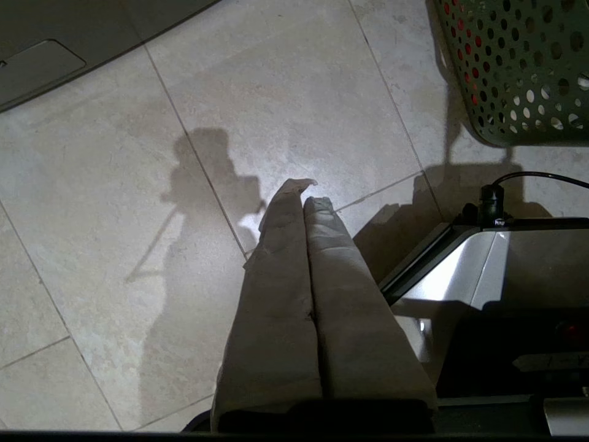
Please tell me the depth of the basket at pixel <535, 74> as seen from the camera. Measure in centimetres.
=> 51.1
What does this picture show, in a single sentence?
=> It shows a pair of wrapped gripper fingers above a beige tiled floor, with a perforated basket and some silver and black equipment on the right.
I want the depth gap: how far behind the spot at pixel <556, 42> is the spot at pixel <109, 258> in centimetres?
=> 26.4
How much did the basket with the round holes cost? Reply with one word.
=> Unknown
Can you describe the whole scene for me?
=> The camera looks down at a floor of beige tiles, with two long gripper fingers wrapped in pale, wrinkled material reaching into the middle of the view. A dark green basket full of holes is at the top right, and below it is some silver and black equipment with a black cable. A dark, smooth object fills the top left corner, and shadows fall across the tiles.
